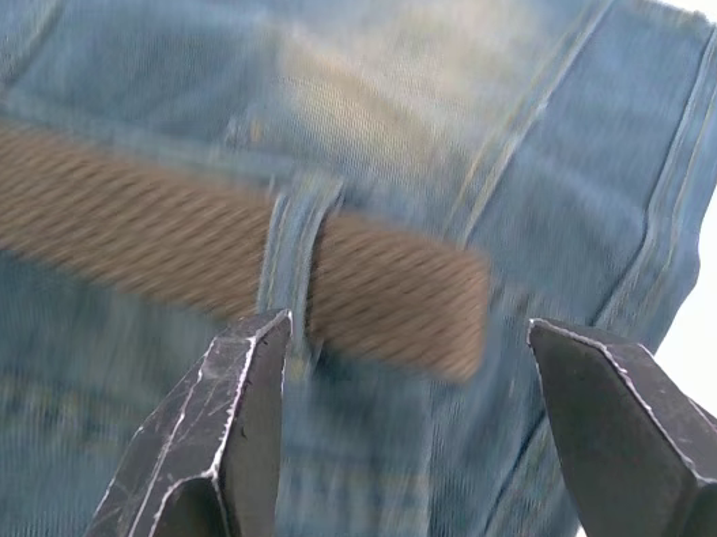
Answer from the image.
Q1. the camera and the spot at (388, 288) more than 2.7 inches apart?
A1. yes

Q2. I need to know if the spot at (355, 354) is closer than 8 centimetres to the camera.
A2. no

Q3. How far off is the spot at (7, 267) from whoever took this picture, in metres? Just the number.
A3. 0.152

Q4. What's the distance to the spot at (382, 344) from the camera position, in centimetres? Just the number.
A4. 14.6

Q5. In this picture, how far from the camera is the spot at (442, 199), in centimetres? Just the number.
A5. 18.2

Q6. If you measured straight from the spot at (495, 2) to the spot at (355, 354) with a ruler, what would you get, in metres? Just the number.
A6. 0.188

